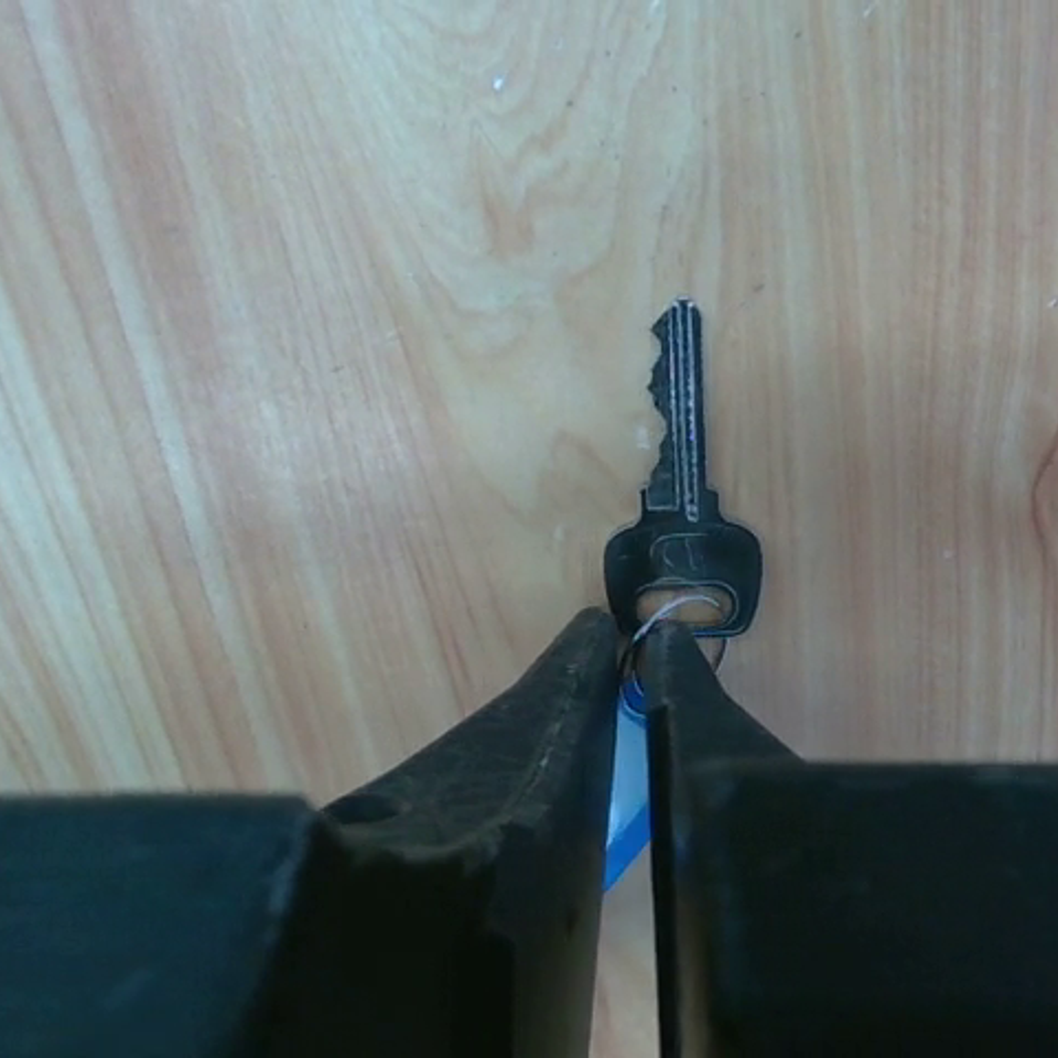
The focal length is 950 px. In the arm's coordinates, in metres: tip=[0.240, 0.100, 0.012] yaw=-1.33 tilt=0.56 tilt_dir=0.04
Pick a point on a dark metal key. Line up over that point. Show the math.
Dark metal key: pixel (686, 441)
Where the gripper would land: (628, 630)
Gap right in the picture ≈ 0.010 m
Gap up in the picture ≈ 0.031 m
Picture right, in the arm's axes = (cos(yaw), sin(yaw)) = (cos(-1.33), sin(-1.33)) = (0.238, -0.971)
Picture up, in the arm's axes = (-sin(yaw), cos(yaw)) = (0.971, 0.238)
Move = gap right · picture right + gap up · picture up = 0.010 · (0.238, -0.971) + 0.031 · (0.971, 0.238) = (0.032, -0.002) m
Target = tip + move = (0.240, 0.100) + (0.032, -0.002) = (0.272, 0.098) m
Distance to move = √(0.032² + (-0.002)²) = 0.032 m
Lined up before moving (within 0.02 m)? 0.032 ≥ 0.02, so no
